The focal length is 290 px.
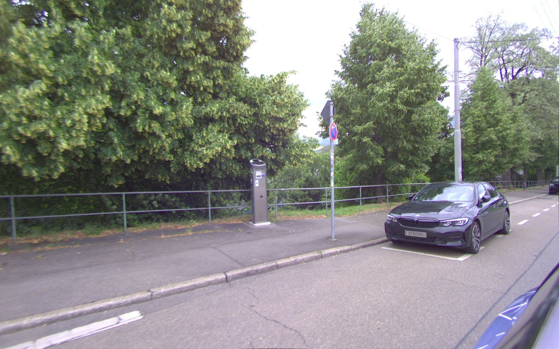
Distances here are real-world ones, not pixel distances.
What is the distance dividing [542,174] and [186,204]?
5627cm

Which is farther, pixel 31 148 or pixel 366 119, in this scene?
pixel 366 119

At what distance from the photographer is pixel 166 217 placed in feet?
27.9

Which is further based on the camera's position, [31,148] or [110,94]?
[110,94]

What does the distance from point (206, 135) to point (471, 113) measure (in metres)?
23.7

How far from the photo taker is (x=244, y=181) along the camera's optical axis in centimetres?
951

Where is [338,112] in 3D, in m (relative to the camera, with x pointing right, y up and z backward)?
(2.64, 2.37, -12.23)

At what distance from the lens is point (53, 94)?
223 inches

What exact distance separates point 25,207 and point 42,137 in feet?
9.62

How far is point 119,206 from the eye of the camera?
26.5ft

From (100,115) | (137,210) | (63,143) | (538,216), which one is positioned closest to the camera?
(63,143)

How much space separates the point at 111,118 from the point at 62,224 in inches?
125

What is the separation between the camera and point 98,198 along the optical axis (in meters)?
7.47

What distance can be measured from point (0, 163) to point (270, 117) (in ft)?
19.1

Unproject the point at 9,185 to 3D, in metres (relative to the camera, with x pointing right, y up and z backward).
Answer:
(-5.81, -0.31, -6.30)

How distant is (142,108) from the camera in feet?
21.0

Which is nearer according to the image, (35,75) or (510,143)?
(35,75)

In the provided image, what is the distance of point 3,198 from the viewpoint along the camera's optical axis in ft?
21.3

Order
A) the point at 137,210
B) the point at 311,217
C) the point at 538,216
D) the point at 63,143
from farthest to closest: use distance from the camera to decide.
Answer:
the point at 538,216
the point at 311,217
the point at 137,210
the point at 63,143

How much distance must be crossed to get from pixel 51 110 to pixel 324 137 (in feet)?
33.3

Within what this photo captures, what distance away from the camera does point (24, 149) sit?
504 cm

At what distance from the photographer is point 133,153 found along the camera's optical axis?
6637 mm

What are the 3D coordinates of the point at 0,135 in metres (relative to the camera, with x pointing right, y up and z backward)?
(-4.49, 0.55, -4.71)
